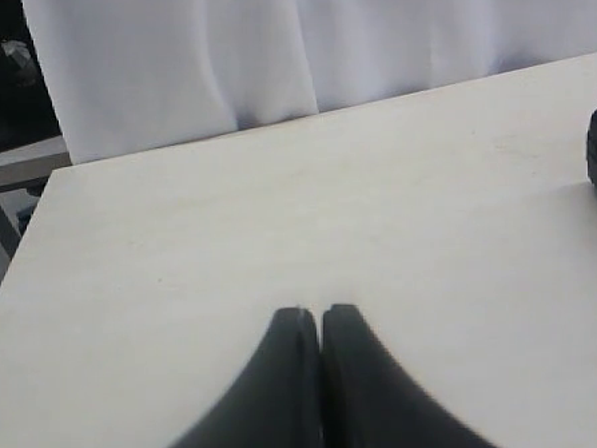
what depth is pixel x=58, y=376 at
41.4 centimeters
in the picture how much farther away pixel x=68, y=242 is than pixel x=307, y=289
10.9 centimeters
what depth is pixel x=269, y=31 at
62.4 centimeters
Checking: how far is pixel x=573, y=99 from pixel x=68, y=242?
45.5 centimeters
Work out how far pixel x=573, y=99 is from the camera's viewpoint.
58.6 centimeters
